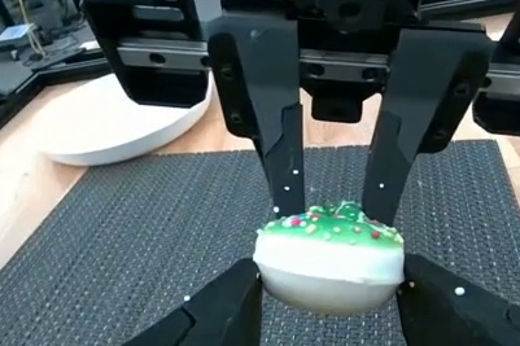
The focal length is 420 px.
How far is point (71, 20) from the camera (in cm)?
421.1
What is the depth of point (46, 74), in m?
0.593
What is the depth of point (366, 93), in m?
0.169
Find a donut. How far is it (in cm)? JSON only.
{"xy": [328, 257], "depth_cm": 9.5}
